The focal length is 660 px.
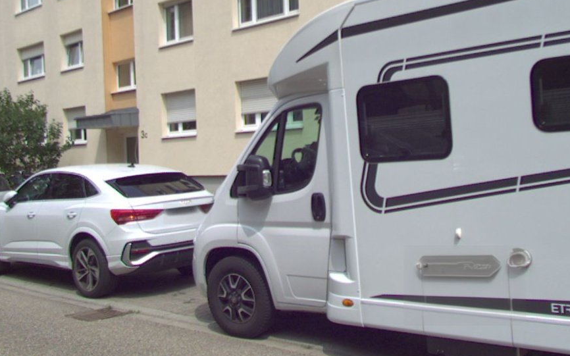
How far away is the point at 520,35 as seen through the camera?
3929 mm

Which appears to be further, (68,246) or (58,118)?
(58,118)

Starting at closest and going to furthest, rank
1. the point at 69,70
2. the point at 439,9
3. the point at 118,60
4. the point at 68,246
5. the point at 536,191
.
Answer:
the point at 536,191
the point at 439,9
the point at 68,246
the point at 118,60
the point at 69,70

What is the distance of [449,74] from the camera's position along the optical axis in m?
4.29

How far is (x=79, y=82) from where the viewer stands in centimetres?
2394

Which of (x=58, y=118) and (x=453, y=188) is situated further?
(x=58, y=118)

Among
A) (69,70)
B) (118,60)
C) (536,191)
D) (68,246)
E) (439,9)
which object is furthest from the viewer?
(69,70)

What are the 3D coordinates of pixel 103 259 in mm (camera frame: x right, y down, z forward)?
(-2135, 931, 7677)

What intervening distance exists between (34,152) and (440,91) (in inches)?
838

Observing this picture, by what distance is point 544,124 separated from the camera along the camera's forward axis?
3.93 meters

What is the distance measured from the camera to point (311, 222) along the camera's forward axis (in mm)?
5232

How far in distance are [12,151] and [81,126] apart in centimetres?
295

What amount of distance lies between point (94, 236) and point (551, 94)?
17.8 ft

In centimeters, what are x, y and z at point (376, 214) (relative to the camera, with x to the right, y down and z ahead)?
(66, 25, 471)

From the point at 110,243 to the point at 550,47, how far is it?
5311 millimetres

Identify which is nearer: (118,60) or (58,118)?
(118,60)

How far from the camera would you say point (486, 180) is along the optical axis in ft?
13.8

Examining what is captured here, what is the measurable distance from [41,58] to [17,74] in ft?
6.50

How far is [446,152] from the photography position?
4.32 meters

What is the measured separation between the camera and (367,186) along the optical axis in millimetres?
4763

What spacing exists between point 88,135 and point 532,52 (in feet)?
70.7

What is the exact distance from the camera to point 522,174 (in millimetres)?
4020

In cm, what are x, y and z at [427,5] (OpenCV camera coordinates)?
(94, -111, 433)
